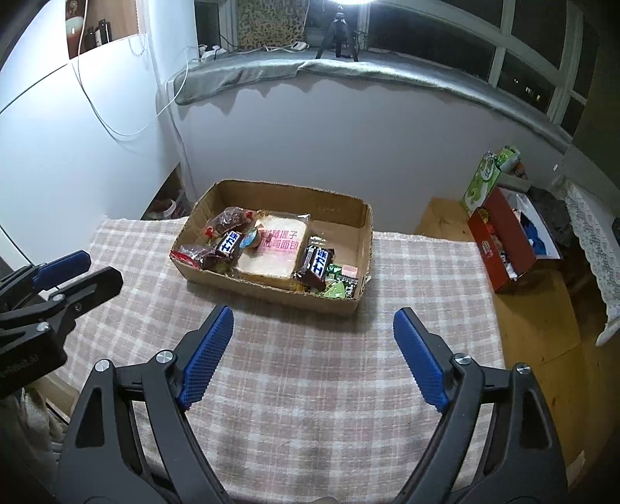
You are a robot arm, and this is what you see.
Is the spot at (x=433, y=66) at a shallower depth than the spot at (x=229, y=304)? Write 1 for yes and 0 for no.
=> 0
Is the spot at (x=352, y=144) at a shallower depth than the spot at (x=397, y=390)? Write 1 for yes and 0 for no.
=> 0
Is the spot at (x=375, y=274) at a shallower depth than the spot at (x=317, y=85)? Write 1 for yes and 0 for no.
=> 1
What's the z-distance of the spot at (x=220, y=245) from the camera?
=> About 31.0cm.
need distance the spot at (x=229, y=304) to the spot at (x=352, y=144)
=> About 60.4cm.
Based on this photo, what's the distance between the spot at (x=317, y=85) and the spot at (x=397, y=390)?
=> About 69.8cm.
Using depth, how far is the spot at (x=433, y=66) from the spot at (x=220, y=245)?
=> About 131.0cm.
